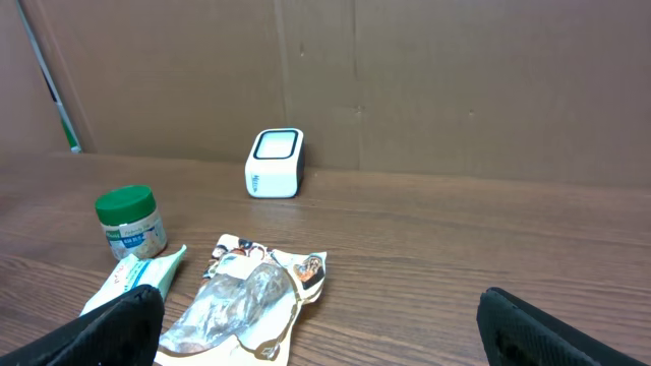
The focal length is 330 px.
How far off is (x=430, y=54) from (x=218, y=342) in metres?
0.50

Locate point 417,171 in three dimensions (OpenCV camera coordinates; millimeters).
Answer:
(180, -20, 627)

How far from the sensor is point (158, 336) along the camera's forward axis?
9.4 cm

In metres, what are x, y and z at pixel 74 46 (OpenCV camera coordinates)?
(-0.611, -0.334, 0.806)

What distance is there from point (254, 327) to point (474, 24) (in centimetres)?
51.4

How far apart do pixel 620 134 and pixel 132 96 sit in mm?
977

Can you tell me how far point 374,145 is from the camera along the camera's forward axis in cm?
63.4

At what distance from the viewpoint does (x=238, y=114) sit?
0.71 meters

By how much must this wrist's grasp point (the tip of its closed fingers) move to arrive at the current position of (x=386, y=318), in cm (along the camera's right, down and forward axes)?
(6.2, 9.9, 22.6)

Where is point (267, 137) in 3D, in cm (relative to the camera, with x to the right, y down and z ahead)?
(-10.3, -8.1, 61.3)

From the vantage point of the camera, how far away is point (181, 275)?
0.40 metres

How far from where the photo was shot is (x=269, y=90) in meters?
0.66

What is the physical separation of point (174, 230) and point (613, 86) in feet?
2.23

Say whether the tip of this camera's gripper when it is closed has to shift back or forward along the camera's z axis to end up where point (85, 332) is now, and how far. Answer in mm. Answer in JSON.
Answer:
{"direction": "back", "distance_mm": 29}

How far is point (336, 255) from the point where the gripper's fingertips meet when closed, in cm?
32.8

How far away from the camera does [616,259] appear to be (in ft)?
1.22

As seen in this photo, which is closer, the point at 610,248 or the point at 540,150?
the point at 610,248

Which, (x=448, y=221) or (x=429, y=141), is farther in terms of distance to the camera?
(x=429, y=141)

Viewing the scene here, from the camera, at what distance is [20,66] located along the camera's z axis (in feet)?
2.87

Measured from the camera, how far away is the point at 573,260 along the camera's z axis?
14.81 inches

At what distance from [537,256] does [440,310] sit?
154mm

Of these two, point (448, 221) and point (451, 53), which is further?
point (451, 53)

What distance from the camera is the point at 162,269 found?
0.37 metres

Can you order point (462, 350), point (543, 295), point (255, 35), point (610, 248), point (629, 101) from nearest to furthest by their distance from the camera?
point (462, 350)
point (543, 295)
point (610, 248)
point (629, 101)
point (255, 35)

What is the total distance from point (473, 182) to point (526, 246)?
0.19 m

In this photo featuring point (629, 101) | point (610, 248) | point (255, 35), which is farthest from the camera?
point (255, 35)

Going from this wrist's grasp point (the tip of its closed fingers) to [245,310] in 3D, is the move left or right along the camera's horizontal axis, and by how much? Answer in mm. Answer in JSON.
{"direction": "left", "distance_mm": 73}
